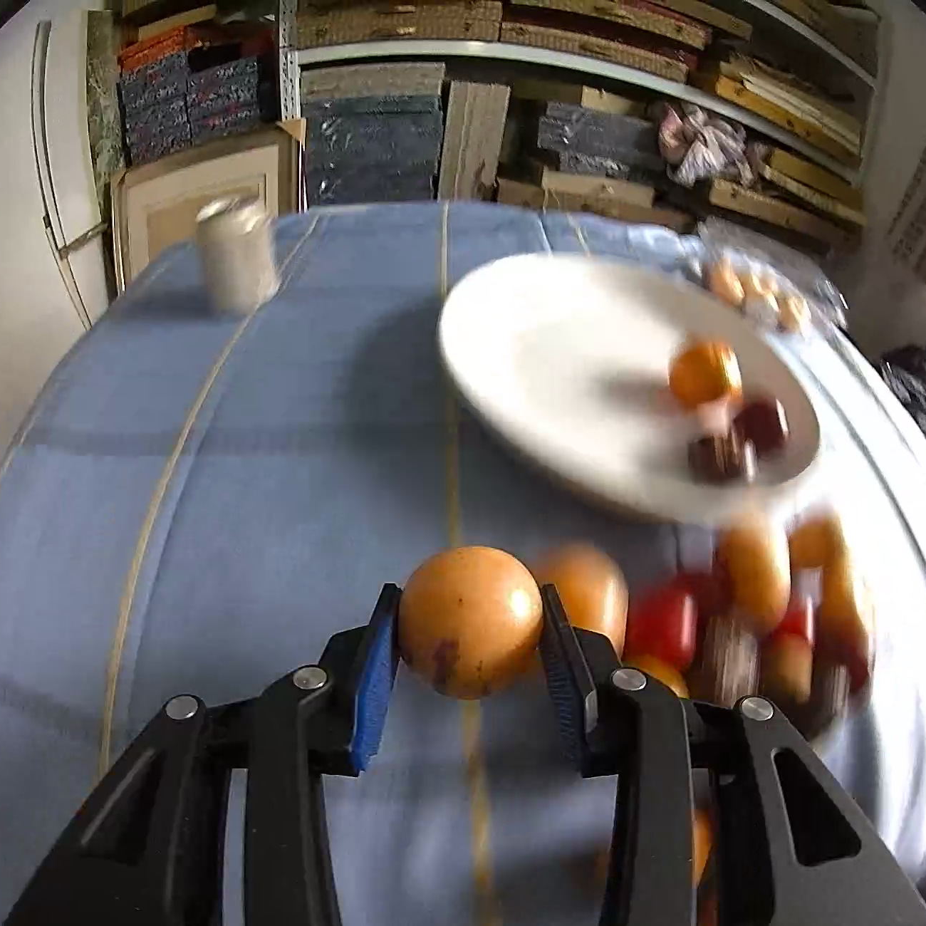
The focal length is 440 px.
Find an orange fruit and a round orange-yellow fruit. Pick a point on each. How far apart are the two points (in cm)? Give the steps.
Orange fruit: at (704, 374), depth ≈ 22.7 cm
Round orange-yellow fruit: at (470, 615), depth ≈ 10.0 cm
Difference in the image plane ≈ 16.8 cm
Depth difference = 22.7 − 10.0 = 12.7 cm
Distance = √(difference in the image plane² + depth difference²) = √(16.8² + 12.7²) = 21.1 cm
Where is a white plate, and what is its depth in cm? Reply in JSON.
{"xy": [561, 348], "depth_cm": 28.2}
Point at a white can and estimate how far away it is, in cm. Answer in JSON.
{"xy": [233, 226], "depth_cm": 24.8}
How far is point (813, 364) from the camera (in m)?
0.342
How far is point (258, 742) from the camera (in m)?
0.058
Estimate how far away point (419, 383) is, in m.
0.256
